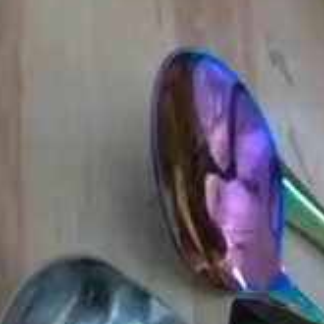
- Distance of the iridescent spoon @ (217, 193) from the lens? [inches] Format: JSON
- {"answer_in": 4.5}
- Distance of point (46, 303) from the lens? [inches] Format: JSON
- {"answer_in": 3.7}
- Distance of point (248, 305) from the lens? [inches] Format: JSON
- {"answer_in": 4.3}
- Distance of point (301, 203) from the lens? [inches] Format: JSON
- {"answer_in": 5.6}
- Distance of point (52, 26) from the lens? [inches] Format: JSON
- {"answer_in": 5.0}
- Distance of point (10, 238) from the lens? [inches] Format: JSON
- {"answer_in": 4.3}
